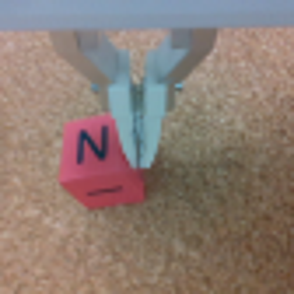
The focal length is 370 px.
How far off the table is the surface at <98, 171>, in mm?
42
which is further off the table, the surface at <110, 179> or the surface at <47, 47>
surface at <110, 179>
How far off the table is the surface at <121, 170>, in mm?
41
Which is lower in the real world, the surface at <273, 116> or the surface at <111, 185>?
surface at <273, 116>
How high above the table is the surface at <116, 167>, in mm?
42
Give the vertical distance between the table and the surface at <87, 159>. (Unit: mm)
42
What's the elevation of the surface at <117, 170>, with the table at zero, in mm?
41
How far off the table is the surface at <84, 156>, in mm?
43
